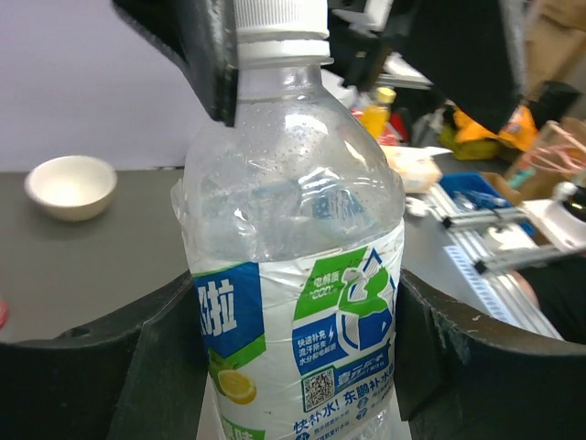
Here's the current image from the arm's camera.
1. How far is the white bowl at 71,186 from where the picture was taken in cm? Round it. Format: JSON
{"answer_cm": 58}
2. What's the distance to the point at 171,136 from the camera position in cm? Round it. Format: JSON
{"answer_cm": 73}
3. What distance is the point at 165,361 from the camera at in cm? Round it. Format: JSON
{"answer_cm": 9}
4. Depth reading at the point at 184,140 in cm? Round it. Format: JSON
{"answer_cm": 75}
